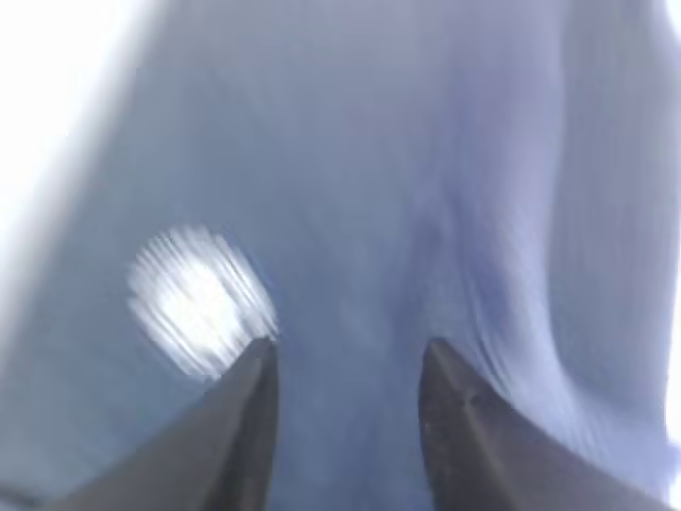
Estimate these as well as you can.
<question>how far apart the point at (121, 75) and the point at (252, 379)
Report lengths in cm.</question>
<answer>Straight line: 12 cm.</answer>
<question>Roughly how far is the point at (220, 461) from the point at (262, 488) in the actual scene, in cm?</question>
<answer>Around 3 cm, point to point.</answer>
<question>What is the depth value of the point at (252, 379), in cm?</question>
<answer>About 10 cm from the camera.</answer>
